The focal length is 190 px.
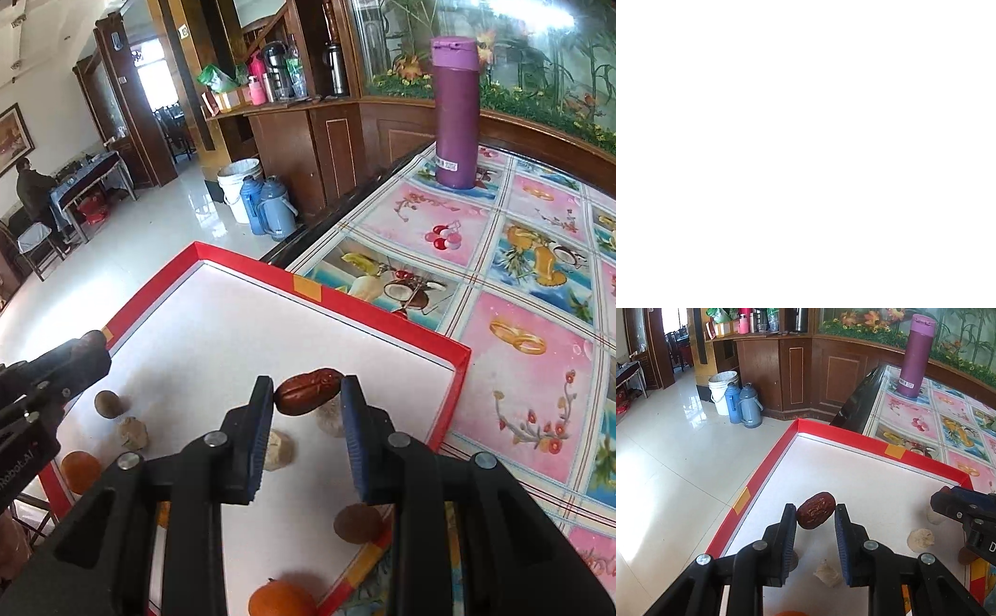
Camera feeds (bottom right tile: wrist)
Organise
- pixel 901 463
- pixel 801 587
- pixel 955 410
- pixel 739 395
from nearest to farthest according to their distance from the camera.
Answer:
pixel 801 587 < pixel 901 463 < pixel 955 410 < pixel 739 395

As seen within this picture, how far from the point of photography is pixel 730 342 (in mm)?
1554

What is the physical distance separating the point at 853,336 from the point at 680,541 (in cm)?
171.9

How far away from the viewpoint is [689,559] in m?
0.796

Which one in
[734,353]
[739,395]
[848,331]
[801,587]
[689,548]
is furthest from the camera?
[734,353]

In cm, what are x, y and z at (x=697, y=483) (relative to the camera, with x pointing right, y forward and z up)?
(-75.4, 115.7, -14.9)

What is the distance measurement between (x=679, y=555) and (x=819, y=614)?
1.074 meters

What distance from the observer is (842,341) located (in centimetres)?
110.9

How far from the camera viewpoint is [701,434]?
1526 mm

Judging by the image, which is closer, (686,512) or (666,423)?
(686,512)

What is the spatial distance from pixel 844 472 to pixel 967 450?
0.281m

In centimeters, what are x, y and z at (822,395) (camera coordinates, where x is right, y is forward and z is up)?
(13.0, 148.5, 53.7)

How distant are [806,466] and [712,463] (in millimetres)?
1261

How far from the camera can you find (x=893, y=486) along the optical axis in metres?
0.212

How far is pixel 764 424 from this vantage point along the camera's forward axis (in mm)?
1599

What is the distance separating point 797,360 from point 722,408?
0.848 meters

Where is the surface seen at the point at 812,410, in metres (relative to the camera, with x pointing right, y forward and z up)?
(0.059, 1.604, 0.443)

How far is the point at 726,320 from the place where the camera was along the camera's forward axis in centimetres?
122.5

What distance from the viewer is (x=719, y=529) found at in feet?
0.451

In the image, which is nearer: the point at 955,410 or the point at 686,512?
the point at 955,410

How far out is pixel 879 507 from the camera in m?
0.191

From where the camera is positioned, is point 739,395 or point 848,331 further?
point 739,395

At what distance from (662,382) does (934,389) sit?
3.661 m
